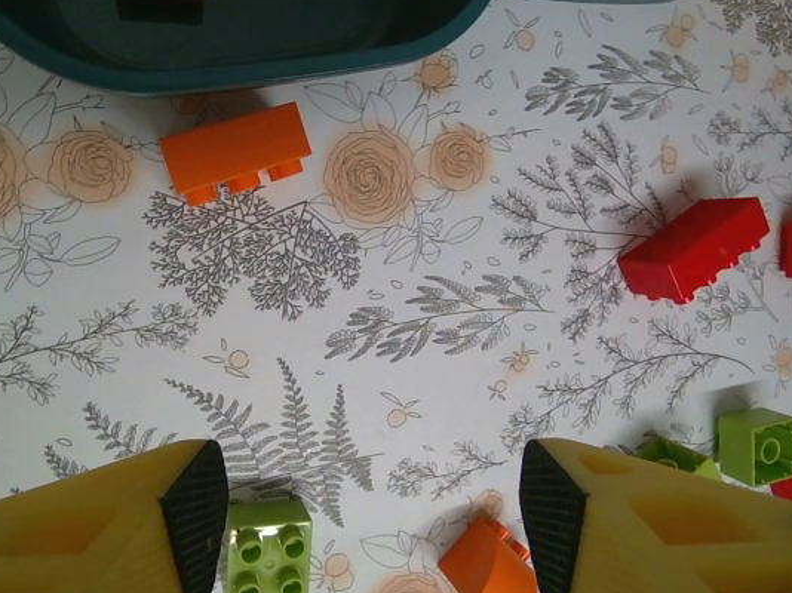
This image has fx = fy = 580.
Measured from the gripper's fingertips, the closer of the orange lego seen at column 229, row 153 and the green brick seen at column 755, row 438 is the orange lego.
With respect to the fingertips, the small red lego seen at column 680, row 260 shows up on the right side of the frame.
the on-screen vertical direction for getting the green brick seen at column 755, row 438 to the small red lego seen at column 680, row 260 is up
